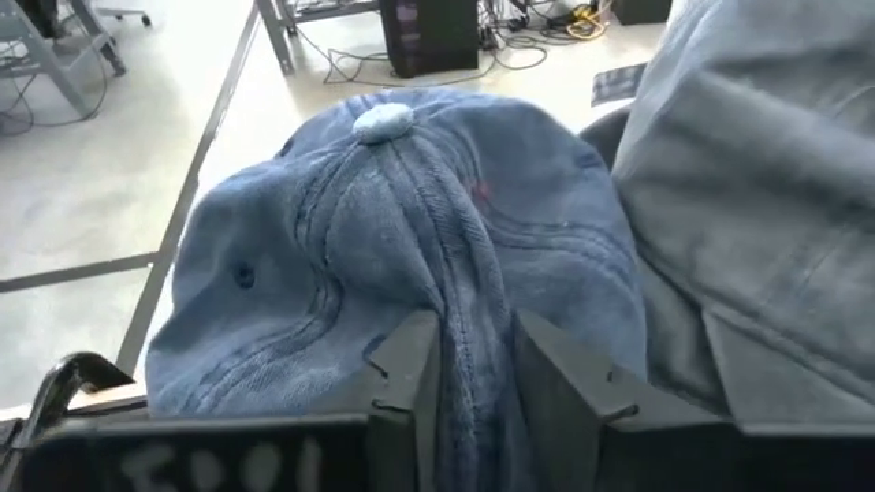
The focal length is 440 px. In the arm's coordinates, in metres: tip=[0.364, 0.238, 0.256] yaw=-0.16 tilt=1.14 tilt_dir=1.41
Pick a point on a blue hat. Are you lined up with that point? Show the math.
Blue hat: pixel (397, 260)
Spot straight below the gripper: (482, 327)
Offset right in the image ≈ -0.021 m
Offset up in the image ≈ 0.011 m
Image right, in the arm's axes = (cos(yaw), sin(yaw)) = (cos(-0.16), sin(-0.16)) = (0.987, -0.159)
Image up, in the arm's axes = (-sin(yaw), cos(yaw)) = (0.159, 0.987)
Move = offset right · image right + offset up · image up = -0.021 · (0.987, -0.159) + 0.011 · (0.159, 0.987) = (-0.019, 0.014) m
Goal = tip + move = (0.364, 0.238) + (-0.019, 0.014) = (0.345, 0.252) m
Length of the move = √((-0.019)² + 0.014²) = 0.024 m
Lined up (within 0.02 m)? 0.024 ≥ 0.02, so no
